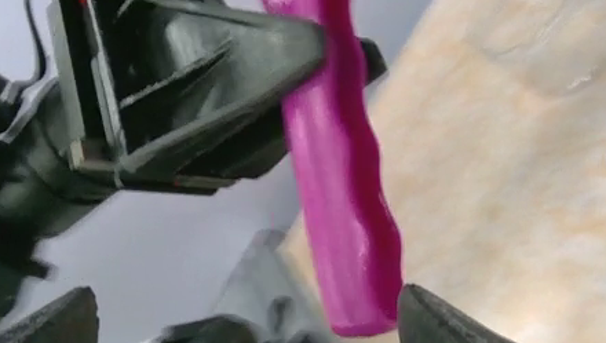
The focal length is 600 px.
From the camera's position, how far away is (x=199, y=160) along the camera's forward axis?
230 mm

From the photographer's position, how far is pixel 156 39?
0.698 feet

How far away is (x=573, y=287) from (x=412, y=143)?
0.222m

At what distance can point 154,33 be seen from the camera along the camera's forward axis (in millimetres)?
214

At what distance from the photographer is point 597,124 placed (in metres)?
0.393

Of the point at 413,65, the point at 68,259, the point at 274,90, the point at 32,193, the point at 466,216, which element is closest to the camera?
the point at 274,90

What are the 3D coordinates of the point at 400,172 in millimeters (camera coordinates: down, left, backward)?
(2, -86, -541)

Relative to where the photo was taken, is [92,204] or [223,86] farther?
[92,204]

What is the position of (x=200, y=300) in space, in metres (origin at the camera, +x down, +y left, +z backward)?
(0.170, 0.135, -0.767)

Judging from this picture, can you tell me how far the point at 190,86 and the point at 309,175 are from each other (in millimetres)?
54

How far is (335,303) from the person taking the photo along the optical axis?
176 millimetres

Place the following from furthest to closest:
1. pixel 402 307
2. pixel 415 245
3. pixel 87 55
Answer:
pixel 415 245 > pixel 87 55 > pixel 402 307

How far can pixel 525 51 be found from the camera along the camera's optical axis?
481 millimetres

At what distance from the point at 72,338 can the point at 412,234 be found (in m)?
0.393

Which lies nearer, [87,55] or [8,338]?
[8,338]

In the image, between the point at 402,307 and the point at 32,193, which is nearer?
the point at 402,307

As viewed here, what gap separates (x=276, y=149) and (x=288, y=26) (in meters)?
0.060

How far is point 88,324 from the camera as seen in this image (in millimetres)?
134

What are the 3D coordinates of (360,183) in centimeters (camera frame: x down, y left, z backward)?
(0.4, -1.6, -17.7)

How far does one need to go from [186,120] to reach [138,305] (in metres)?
0.593

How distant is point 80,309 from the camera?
12.7cm

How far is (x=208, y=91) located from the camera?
0.198 m

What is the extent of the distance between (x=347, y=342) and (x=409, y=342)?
37.3cm
